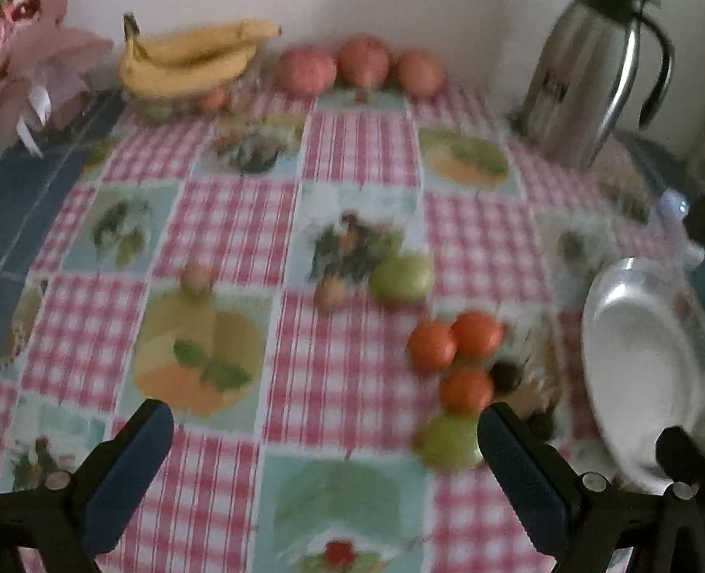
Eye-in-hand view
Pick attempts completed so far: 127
What's the depth of the point at (x=71, y=557) in this frame (inches)?

1.4

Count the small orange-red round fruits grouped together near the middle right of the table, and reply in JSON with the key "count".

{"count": 3}

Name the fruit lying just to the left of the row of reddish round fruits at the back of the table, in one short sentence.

Bananas are lying to the left of the row of reddish round fruits.

4 inches — is the green fruit @ (x=448, y=440) closer than that to the camera?

No

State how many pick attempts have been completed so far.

127 pick attempts

Along the viewing direction, how far away is the steel thermos jug @ (x=591, y=71) (inches)?

11.8

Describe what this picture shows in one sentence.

A robot gripper's dark fingers reach over a table with a checked, fruit-patterned tablecloth holding assorted fruit, a shiny metal dish and a steel jug.

